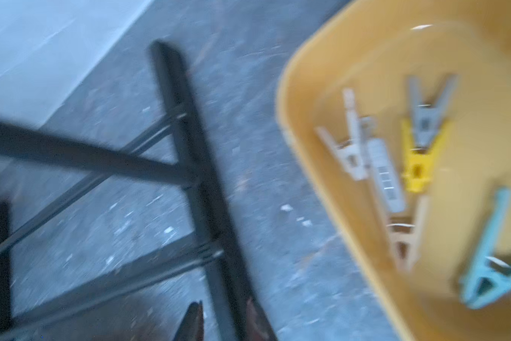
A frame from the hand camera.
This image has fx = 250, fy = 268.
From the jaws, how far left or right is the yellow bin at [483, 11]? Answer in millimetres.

185 millimetres to the right.

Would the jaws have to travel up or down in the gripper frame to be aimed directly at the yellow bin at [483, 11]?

Up.

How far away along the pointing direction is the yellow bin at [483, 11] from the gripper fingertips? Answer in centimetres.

15.2 centimetres.

